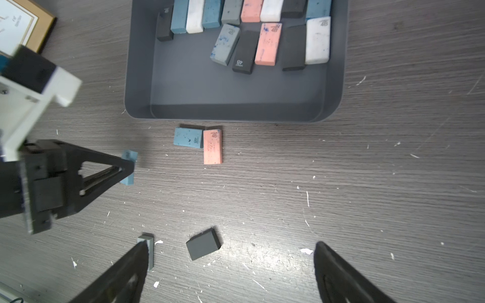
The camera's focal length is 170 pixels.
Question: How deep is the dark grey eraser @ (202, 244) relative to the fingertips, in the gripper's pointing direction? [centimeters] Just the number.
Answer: 9.0

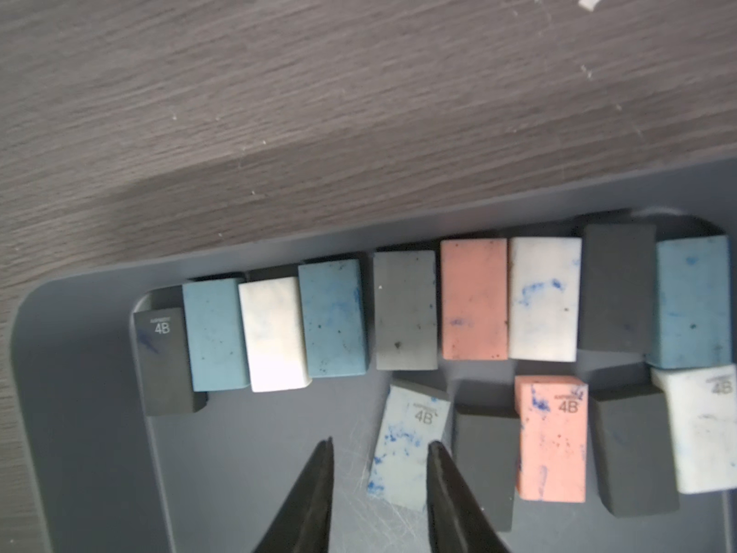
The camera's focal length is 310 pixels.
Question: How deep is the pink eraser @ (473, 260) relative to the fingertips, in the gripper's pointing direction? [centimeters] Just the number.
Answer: 4.7

